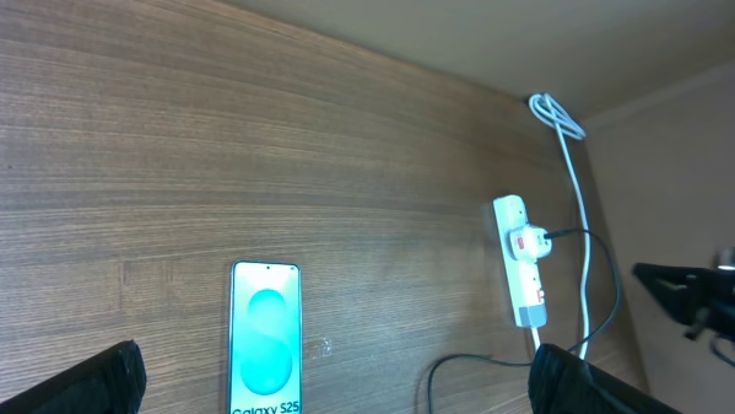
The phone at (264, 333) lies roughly 11.4 in from the fingertips.
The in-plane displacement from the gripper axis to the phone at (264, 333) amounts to 2.9 in left and 7.2 in down.
